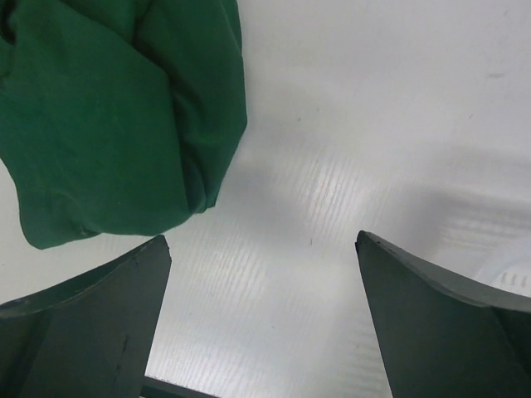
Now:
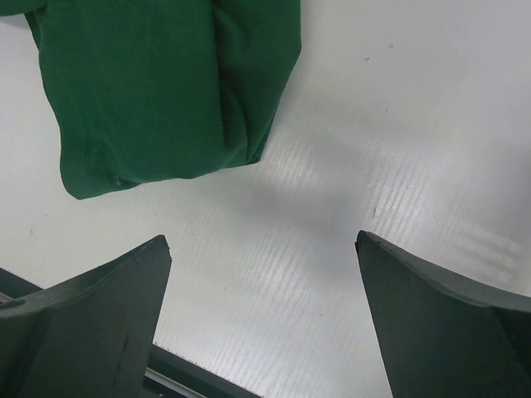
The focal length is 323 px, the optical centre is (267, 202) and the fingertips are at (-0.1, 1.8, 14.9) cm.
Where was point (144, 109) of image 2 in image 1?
[111, 175]
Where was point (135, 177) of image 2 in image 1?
[102, 229]
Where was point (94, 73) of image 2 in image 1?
[56, 140]
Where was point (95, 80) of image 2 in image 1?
[57, 146]
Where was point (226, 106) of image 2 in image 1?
[187, 173]
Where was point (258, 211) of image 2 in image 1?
[215, 246]
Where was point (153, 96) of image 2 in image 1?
[119, 165]
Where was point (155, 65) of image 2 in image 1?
[121, 140]
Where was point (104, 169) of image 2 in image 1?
[67, 221]
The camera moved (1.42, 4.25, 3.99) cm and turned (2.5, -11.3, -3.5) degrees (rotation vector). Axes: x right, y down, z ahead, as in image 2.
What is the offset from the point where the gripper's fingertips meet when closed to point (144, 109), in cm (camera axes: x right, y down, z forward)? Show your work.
Match in image 1: (111, 175)
Lens distortion: small
With the camera's turn undone = (111, 175) rotated by (-2.5, 11.3, 3.5) degrees = (185, 184)
Shift in y = 184 - 109 = 75 px
Pixels from centre = 184 - 202 = -18 px
Depth = (focal length * move down - pixels from centre * move ahead) / shift = (323 * 4.25 - (-18) * 3.99) / 75 = (1372.75 - (-71.82)) / 75 = 1444.57 / 75 = 19.3 cm
Right of the camera = (x - centre x) * depth / focal length = (144 - 267) * 19.3 / 323 = -7.3 cm
Down from the camera = (y - centre y) * depth / focal length = (109 - 202) * 19.3 / 323 = -5.6 cm
From the fingertips = (right, down, depth) - fingertips = (-7.3, -5.6, 19.3) - (-0.1, 1.8, 14.9) = (-7.2, -7.4, 4.4) cm
Between the fingers? no
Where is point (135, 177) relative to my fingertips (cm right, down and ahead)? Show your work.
Match in image 1: (102, 229)
Lens distortion: small
With the camera's turn undone = (102, 229) rotated by (-2.5, 11.3, 3.5) degrees = (174, 233)
Shift in y = 233 - 177 = 56 px
Pixels from centre = 233 - 202 = 31 px
Depth = (focal length * move down - pixels from centre * move ahead) / shift = (323 * 4.25 - 31 * 3.99) / 56 = (1372.75 - 123.69) / 56 = 1249.06 / 56 = 22.3 cm
Right of the camera = (x - centre x) * depth / focal length = (135 - 267) * 22.3 / 323 = -9.1 cm
Down from the camera = (y - centre y) * depth / focal length = (177 - 202) * 22.3 / 323 = -1.7 cm
From the fingertips = (right, down, depth) - fingertips = (-9.1, -1.7, 22.3) - (-0.1, 1.8, 14.9) = (-9.0, -3.5, 7.4) cm
Between the fingers? no
